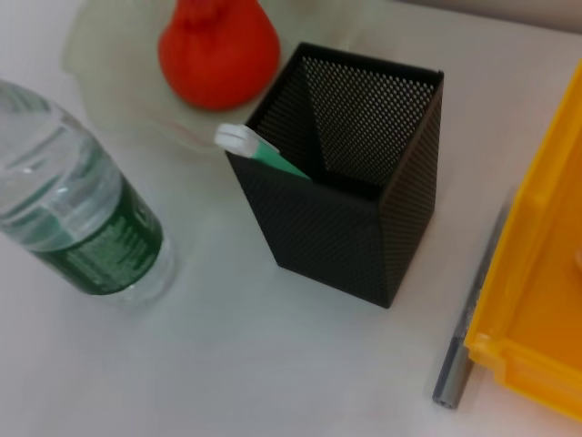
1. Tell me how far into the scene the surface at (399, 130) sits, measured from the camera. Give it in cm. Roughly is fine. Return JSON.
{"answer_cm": 28}
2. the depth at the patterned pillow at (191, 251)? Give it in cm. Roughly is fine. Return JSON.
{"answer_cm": null}
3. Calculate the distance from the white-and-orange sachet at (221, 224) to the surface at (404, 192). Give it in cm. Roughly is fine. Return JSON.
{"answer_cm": null}
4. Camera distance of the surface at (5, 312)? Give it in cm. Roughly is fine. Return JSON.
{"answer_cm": 34}
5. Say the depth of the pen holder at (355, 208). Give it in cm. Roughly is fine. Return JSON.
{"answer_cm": 22}
